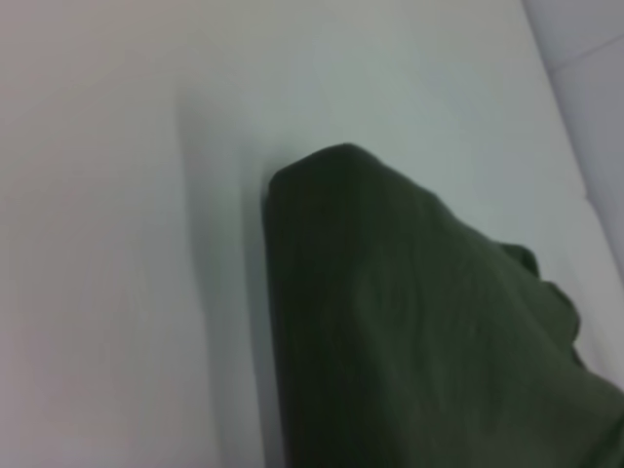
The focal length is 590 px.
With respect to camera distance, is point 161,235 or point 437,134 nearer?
point 161,235

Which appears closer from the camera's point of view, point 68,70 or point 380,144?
point 68,70

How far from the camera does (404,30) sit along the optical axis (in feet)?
1.42

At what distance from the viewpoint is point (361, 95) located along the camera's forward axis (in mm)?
344

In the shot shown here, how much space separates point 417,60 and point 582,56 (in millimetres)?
462

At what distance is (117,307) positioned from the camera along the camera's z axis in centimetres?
17.2

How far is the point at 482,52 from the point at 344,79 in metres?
0.30

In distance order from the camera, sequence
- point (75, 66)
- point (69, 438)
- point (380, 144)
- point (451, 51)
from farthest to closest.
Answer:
point (451, 51)
point (380, 144)
point (75, 66)
point (69, 438)

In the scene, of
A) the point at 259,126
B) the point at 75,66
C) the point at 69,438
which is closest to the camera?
the point at 69,438

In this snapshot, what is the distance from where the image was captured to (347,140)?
31.2cm

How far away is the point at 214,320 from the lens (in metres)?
0.20

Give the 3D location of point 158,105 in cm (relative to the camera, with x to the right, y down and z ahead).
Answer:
(-5.3, -4.7, 21.5)

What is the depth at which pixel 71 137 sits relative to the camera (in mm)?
181

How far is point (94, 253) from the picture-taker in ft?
0.57

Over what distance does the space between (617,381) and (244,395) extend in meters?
0.46

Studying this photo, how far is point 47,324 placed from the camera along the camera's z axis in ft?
0.51

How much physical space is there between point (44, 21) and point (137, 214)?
0.221 ft

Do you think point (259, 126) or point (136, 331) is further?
point (259, 126)

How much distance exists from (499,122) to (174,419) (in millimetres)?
456

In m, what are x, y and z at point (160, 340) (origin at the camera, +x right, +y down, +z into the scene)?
(-0.044, 0.031, 0.179)

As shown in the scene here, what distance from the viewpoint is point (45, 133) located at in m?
0.17

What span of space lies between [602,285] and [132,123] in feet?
1.85

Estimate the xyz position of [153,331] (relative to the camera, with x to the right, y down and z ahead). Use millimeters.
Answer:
(-45, 28, 179)
